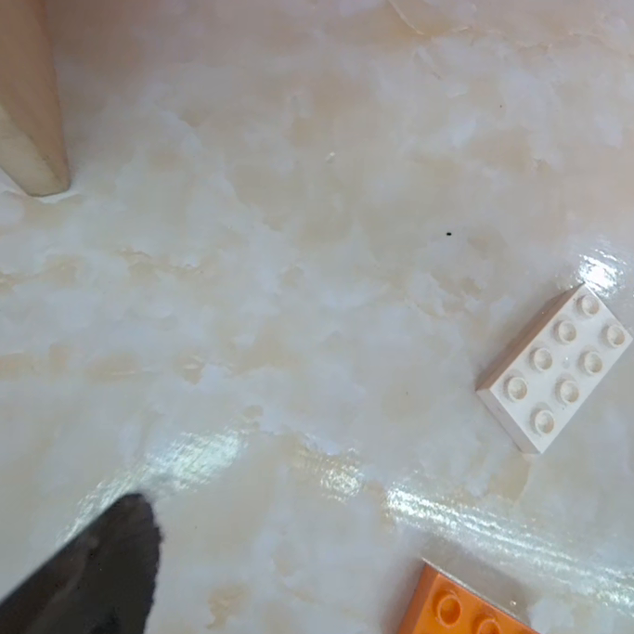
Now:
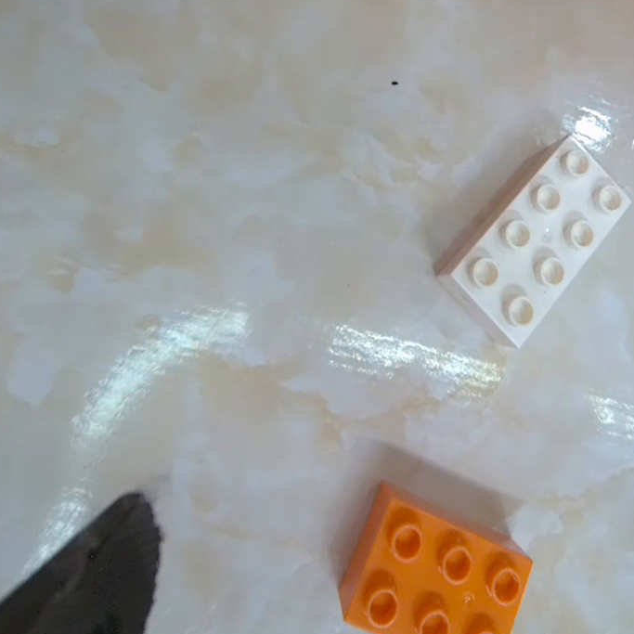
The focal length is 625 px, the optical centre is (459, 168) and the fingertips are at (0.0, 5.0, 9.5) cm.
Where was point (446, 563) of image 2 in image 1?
[480, 633]
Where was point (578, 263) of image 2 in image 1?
[590, 387]
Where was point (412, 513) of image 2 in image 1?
[453, 587]
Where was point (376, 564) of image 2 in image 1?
[423, 629]
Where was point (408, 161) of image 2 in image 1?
[457, 296]
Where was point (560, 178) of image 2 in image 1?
[576, 317]
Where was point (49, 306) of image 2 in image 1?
[181, 393]
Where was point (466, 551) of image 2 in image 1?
[496, 624]
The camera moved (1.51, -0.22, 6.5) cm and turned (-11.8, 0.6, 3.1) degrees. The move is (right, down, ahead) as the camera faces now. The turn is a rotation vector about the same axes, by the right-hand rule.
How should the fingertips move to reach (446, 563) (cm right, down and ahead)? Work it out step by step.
Match in image 1: (480, 633)
Lens distortion: small
With the camera's turn undone = (480, 633) rotated by (11.8, -0.6, -3.1) degrees = (490, 456)
Shift in y = 456 - 563 = -107 px
Pixels from centre = 456 - 168 = 288 px
Depth = (focal length · move down - pixels from centre · move ahead) / shift = (625 · (-0.22) - 288 · 6.5) / (-107) = (-137.5 - 1872) / (-107) = -2009.5 / (-107) = 18.8 cm
Right of the camera ≈ -0.4 cm
Down from the camera ≈ 11.1 cm
From the fingertips = (right, down, depth) - fingertips = (-0.4, 11.1, 18.8) - (0.0, 5.0, 9.5) = (-0.4, 6.1, 9.3) cm
Between the fingers? no
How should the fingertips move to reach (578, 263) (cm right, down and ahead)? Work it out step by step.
Match in image 1: (590, 387)
Lens distortion: small, but non-square pixels can throw off triangulation
Depth by eye ≈ 20.9 cm
Right of the camera ≈ 4.0 cm
Down from the camera ≈ 3.0 cm
From the fingertips = (right, down, depth) - fingertips = (4.0, 3.0, 20.9) - (0.0, 5.0, 9.5) = (4.0, -2.0, 11.4) cm
Between the fingers? no
